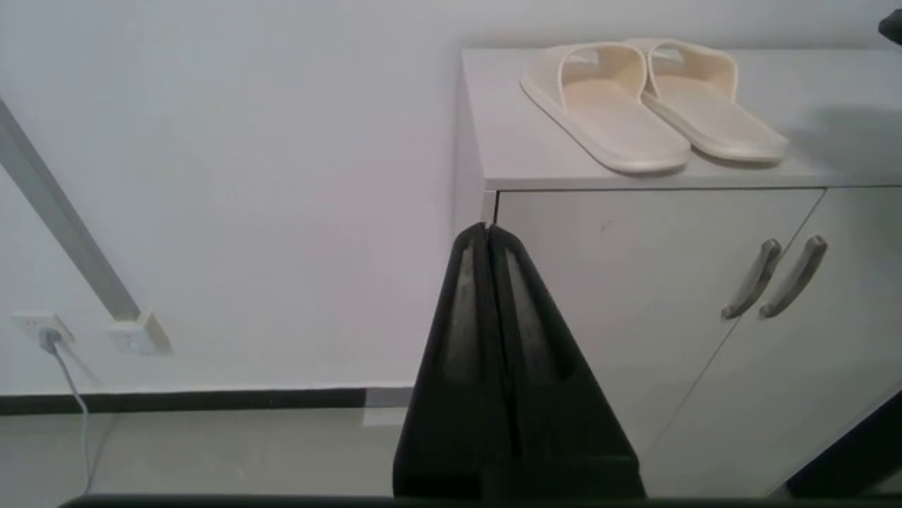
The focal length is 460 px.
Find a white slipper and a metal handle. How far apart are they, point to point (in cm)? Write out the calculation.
White slipper: at (694, 72), depth ≈ 34.0 cm
Metal handle: at (768, 256), depth ≈ 31.3 cm
Gap across the image ≈ 14.3 cm
Depth gap = 34.0 − 31.3 = 2.7 cm
Total distance = √(gap across the image² + depth gap²) = √(14.3² + 2.7²) = 14.6 cm
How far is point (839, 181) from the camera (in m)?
0.284
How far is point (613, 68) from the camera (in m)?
0.333
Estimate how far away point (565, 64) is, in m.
0.326
